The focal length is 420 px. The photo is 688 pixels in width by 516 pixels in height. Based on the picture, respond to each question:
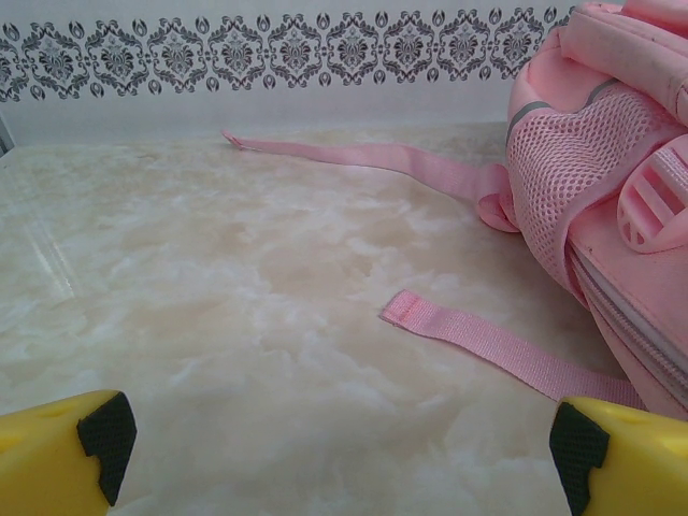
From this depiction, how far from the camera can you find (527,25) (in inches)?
17.34

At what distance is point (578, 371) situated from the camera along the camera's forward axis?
0.200m

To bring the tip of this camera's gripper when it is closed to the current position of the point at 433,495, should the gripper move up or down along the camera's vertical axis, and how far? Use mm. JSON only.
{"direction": "down", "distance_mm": 54}

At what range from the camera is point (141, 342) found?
22.0 cm

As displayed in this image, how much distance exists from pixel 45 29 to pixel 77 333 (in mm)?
343

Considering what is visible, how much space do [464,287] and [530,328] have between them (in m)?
0.043

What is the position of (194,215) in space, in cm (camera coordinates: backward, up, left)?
(-32.0, 3.5, 10.8)

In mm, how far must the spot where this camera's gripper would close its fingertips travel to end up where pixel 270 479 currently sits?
91

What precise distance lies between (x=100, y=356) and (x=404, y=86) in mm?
400

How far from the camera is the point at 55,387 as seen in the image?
0.653 ft

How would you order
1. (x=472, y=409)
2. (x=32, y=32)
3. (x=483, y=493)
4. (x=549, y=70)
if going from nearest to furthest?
(x=483, y=493)
(x=472, y=409)
(x=549, y=70)
(x=32, y=32)

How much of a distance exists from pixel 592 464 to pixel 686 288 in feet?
0.314

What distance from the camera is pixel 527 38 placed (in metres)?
0.448

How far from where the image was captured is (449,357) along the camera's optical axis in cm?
21.0

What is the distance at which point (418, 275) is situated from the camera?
260 mm

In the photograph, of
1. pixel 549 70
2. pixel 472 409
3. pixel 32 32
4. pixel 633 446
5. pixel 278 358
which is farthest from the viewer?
pixel 32 32

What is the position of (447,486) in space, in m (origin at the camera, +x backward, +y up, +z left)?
(-0.161, -0.086, -0.042)

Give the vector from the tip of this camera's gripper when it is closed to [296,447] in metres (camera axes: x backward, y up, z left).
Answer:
(-0.080, -0.043, 0.018)

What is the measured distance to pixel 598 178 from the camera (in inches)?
7.15

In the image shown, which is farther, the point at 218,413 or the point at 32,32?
the point at 32,32

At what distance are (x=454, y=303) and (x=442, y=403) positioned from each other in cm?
6.7

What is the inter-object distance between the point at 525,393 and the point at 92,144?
17.82 inches

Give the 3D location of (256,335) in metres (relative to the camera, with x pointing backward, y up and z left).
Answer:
(-0.223, -0.039, 0.042)

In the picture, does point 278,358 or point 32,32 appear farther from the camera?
point 32,32

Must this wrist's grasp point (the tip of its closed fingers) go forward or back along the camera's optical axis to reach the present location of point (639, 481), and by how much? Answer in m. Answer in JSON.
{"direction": "back", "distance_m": 0.026}

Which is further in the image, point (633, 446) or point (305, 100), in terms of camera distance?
point (305, 100)

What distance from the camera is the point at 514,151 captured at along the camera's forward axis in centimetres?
23.4
